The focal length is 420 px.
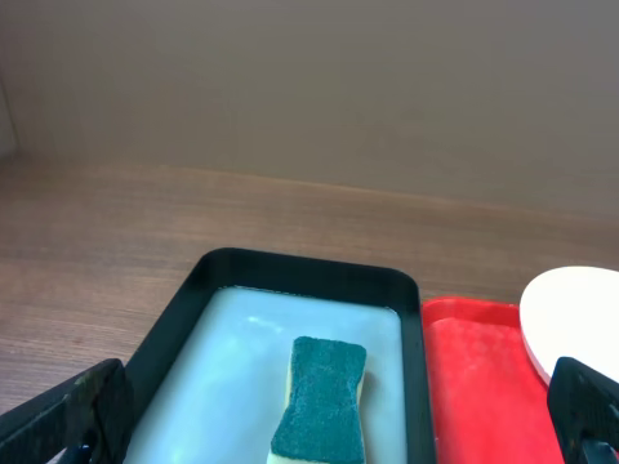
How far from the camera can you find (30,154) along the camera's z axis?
657mm

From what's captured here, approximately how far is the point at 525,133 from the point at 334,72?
0.267 m

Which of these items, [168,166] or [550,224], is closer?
[550,224]

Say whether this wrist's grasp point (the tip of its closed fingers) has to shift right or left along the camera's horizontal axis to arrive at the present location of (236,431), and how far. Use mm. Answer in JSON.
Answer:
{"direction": "left", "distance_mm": 53}

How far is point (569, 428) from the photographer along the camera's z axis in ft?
0.272

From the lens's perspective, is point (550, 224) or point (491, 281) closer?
point (491, 281)

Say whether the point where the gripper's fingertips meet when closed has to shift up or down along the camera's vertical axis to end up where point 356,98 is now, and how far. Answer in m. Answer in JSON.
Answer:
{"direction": "up", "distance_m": 0.212}

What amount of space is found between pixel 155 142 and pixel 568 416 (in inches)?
25.24

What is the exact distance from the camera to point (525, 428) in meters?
0.277

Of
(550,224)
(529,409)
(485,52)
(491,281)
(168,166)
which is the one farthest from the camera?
(168,166)

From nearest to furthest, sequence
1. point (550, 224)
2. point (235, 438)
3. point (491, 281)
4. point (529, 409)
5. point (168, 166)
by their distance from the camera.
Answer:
point (235, 438) → point (529, 409) → point (491, 281) → point (550, 224) → point (168, 166)

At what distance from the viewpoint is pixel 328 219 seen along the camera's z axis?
530 mm

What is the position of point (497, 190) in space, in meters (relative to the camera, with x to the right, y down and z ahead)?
(0.271, -0.060, 0.584)

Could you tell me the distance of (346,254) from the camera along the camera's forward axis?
463mm

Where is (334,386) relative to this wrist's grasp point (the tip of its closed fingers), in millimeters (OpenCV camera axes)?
(10, 65, 174)

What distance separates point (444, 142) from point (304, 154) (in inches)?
7.71

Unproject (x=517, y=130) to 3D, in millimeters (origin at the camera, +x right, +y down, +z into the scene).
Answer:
(279, -136, 539)

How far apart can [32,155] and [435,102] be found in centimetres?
59.4

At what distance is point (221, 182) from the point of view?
0.609m

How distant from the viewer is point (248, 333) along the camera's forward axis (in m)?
0.346

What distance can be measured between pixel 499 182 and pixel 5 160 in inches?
27.93

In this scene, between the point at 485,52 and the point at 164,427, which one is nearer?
the point at 164,427

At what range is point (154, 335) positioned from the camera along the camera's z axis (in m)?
0.289

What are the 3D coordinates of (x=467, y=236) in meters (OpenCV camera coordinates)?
(0.199, 0.006, 0.512)

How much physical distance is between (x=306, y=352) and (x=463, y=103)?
15.94 inches

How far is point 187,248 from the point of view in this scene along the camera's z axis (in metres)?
0.457

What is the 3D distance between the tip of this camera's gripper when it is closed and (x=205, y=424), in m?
0.212
